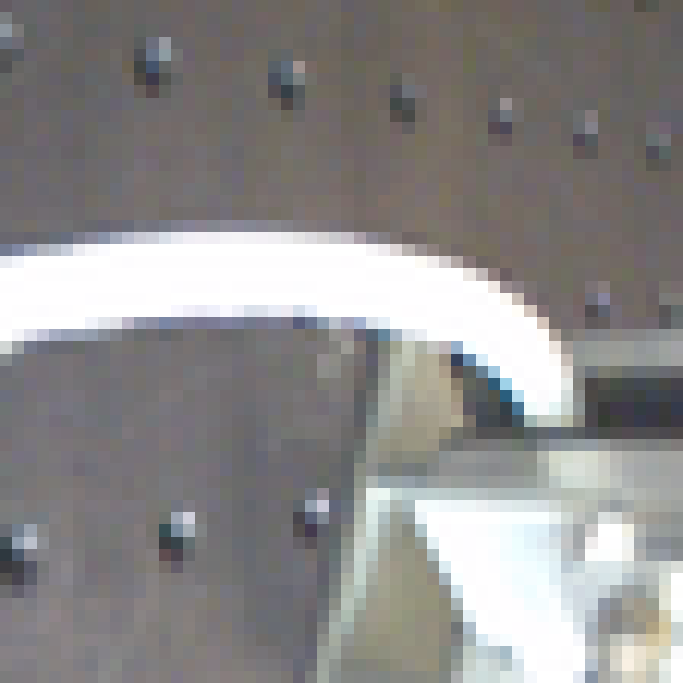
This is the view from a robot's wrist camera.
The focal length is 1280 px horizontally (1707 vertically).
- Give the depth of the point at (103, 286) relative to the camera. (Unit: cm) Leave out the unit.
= 12
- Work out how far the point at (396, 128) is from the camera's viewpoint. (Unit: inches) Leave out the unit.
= 8
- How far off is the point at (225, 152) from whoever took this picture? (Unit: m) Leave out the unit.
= 0.18
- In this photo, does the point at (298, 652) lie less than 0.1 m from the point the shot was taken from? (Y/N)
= N
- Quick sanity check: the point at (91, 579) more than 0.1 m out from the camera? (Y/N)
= Y
